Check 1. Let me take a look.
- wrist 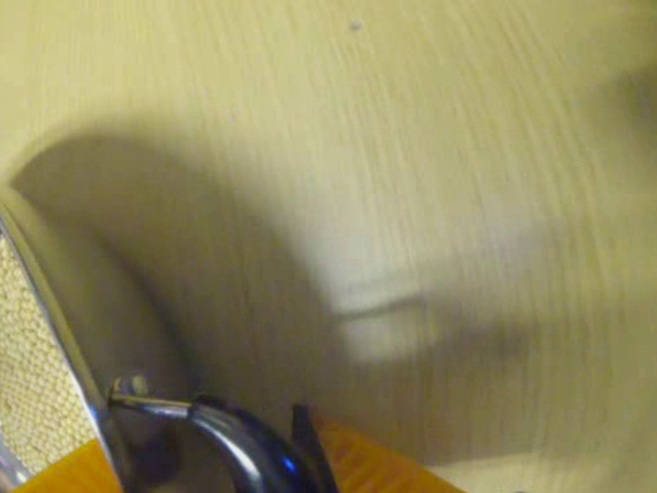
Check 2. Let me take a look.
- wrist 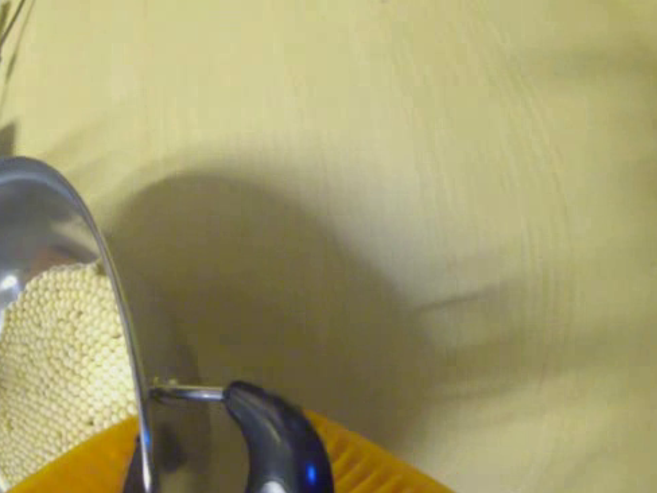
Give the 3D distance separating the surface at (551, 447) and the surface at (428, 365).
9.3 cm

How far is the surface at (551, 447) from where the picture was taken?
18.6 cm

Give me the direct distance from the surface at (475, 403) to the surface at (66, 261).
23.8 cm

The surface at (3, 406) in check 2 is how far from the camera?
20.3 cm

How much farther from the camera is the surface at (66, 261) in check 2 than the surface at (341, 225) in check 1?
6.0 cm

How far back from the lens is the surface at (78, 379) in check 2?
18.7 cm

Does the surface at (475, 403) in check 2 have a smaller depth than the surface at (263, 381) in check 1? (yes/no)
no

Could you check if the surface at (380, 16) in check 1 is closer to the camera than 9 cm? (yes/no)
no

